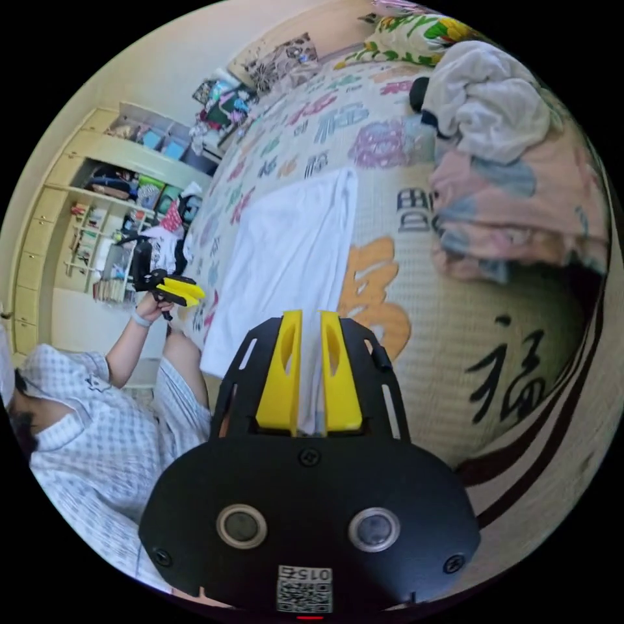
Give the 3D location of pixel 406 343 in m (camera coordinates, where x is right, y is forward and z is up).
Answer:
(0.093, 0.159, -0.027)

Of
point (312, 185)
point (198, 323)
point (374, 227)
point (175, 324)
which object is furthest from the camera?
point (175, 324)

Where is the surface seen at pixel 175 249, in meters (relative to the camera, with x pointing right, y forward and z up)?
(-0.622, 0.679, 0.303)

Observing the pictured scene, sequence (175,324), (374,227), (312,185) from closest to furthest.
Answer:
(374,227) → (312,185) → (175,324)

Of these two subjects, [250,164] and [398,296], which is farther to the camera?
[250,164]

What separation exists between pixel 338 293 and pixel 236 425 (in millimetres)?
178

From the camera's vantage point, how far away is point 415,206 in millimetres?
168

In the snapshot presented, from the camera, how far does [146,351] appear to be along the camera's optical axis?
198.4cm

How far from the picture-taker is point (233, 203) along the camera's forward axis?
477mm

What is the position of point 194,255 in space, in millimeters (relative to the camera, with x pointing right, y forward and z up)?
(-485, 653, 253)

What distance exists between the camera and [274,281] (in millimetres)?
274

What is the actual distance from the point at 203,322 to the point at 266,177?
0.414m

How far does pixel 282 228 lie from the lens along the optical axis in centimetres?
28.9

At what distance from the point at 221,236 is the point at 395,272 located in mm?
497

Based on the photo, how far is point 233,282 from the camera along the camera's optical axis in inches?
13.99

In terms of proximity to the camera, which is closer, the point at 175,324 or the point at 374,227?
the point at 374,227

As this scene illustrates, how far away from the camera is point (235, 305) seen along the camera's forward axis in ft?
1.094

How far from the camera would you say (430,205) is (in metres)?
0.159

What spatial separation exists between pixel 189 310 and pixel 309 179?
1.786ft

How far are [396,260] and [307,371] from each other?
0.162 m

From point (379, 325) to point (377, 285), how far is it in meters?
0.043

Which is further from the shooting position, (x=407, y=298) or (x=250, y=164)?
(x=250, y=164)

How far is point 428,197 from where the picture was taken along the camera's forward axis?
160 millimetres
